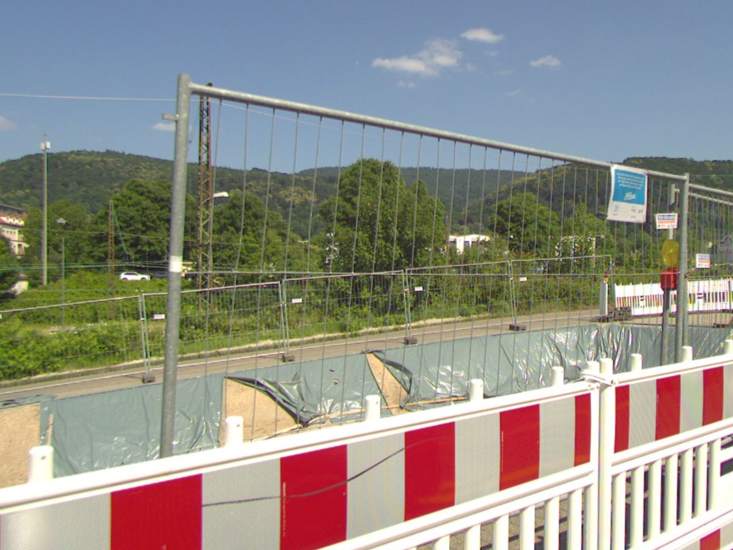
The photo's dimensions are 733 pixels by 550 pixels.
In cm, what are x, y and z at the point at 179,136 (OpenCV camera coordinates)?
(-61, -44, 213)

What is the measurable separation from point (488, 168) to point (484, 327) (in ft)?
57.6

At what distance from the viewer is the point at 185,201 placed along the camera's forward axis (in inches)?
82.9

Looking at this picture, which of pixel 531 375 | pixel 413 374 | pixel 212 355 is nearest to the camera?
pixel 413 374

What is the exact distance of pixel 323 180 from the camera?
7.90 ft

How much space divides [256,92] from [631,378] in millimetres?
16512

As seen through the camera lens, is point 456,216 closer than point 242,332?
Yes

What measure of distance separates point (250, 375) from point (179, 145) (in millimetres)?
13554

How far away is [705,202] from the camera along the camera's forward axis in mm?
4357

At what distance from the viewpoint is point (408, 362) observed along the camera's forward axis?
53.7 ft

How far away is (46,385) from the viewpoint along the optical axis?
55.6 ft

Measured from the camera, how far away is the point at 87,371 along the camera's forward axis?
60.2 ft

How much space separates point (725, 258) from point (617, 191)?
26.5 m

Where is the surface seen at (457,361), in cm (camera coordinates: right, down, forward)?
(235, 215, 1663)

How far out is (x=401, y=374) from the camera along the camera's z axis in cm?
1590

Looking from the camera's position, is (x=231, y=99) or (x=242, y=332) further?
(x=242, y=332)

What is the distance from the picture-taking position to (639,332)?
17849 mm

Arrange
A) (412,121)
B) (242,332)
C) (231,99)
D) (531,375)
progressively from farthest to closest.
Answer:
(242,332)
(531,375)
(412,121)
(231,99)

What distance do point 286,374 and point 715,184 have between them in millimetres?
12065

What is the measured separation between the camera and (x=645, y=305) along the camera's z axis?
2017cm

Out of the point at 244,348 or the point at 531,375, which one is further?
the point at 244,348

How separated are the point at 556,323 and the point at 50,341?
50.7 feet

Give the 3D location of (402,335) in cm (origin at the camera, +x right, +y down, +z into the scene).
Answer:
(100, 162, 1788)
